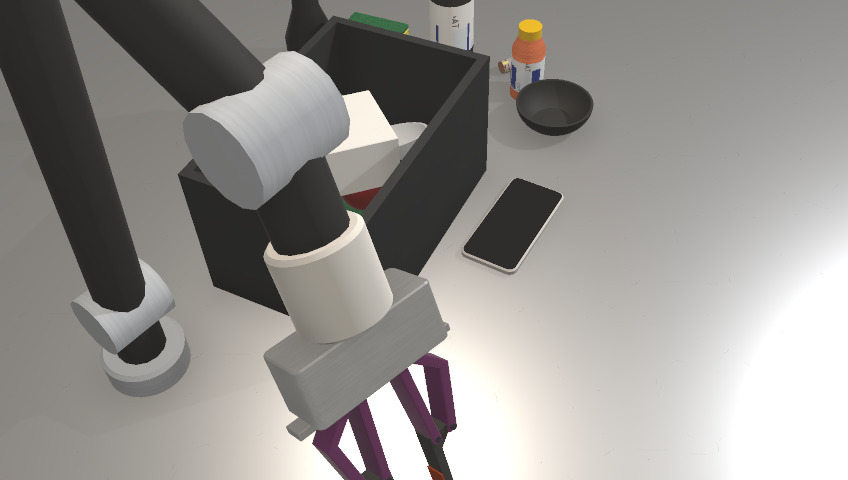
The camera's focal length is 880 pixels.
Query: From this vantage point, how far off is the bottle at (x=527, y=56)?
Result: Around 112.4 centimeters
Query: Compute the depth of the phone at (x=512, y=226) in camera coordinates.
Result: Around 101.2 centimeters
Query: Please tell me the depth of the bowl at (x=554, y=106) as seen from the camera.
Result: Around 116.2 centimeters
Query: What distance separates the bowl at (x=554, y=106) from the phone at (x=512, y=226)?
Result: Around 23.2 centimeters
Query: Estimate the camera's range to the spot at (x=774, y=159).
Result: Around 108.7 centimeters
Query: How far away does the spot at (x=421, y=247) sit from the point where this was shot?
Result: Around 95.6 centimeters
